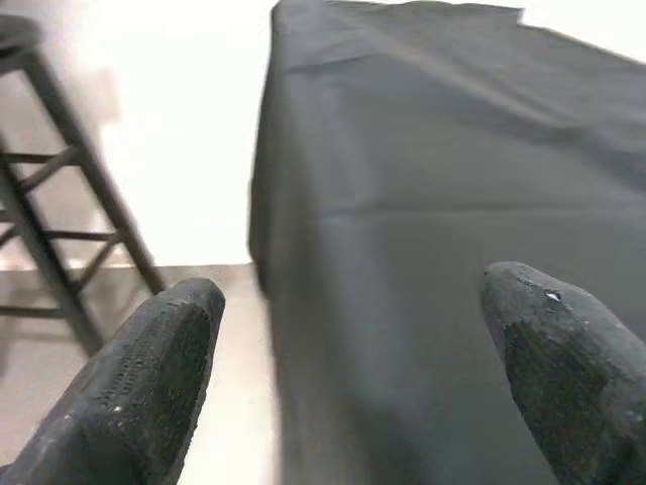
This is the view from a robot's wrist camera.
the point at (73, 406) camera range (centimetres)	6.0
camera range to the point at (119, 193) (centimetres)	88.6
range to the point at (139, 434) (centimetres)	6.2
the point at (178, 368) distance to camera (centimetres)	7.5
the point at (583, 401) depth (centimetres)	6.6
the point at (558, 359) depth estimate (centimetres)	7.1
